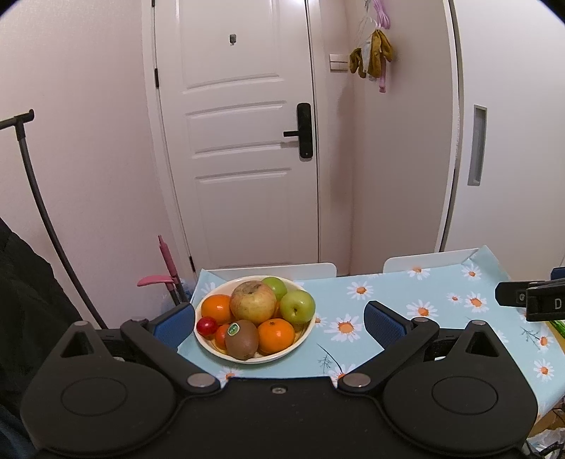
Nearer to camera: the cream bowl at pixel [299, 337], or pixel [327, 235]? the cream bowl at pixel [299, 337]
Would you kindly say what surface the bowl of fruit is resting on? A table with a floral covering
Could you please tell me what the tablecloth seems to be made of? It seems to be made of printed fabric or a thin plastic sheet.
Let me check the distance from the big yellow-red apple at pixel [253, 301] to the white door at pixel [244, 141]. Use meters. 1.028 metres
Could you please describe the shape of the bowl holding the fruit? The bowl is round.
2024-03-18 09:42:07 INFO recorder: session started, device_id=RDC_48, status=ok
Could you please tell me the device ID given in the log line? RDC_48
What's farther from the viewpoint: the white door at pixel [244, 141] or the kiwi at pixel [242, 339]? the white door
